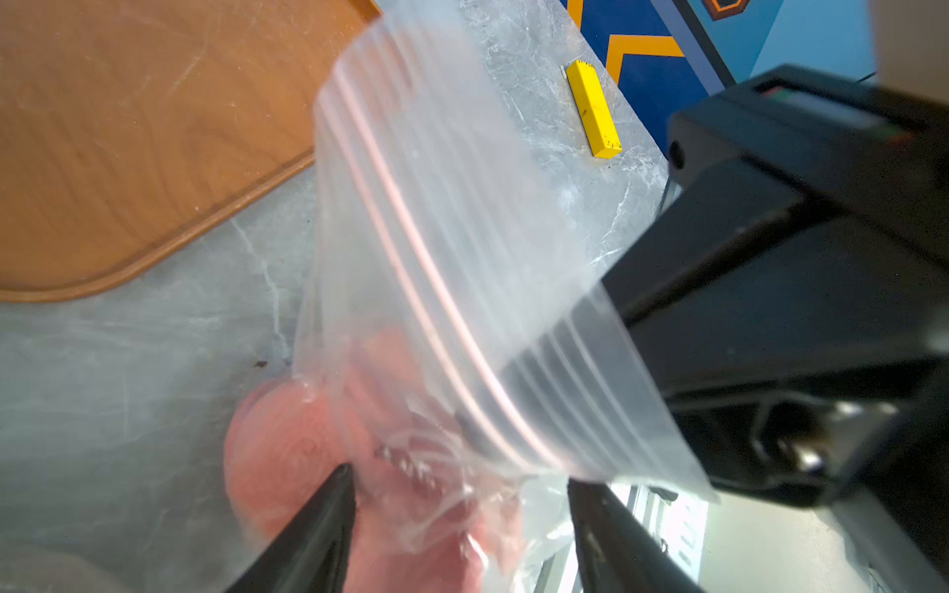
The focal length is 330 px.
Input: Would a 0.07 m advance of the TCP along its approach vector fall short of the brown tray near (156, 120)? Answer yes or no.
Output: Yes.
Input: Would a 0.1 m advance of the TCP along its approach vector fall short of the yellow block near (581, 75)? Answer yes or no.
Output: Yes.
Input: What left/right and up/down correction puts the brown tray near (156, 120) dead ahead of the jaws? Round it. Answer in a sentence.
Output: Relative to where the gripper currently aims, the brown tray near (156, 120) lies 0.13 m left and 0.08 m up.
Input: sideways move needed to align with the yellow block near (581, 75)? Round it. Answer in a sentence.
Output: The arm's lateral step to align the jaws with the yellow block near (581, 75) is 0.11 m right.
